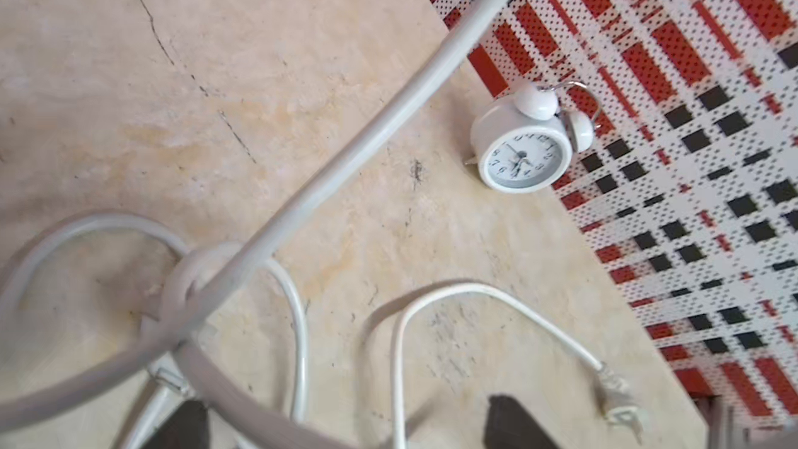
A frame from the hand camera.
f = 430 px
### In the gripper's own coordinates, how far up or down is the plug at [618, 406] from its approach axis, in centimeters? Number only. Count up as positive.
-24.2

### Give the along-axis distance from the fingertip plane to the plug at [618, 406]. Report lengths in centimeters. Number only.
18.3

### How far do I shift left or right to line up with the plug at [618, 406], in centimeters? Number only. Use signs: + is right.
23.6

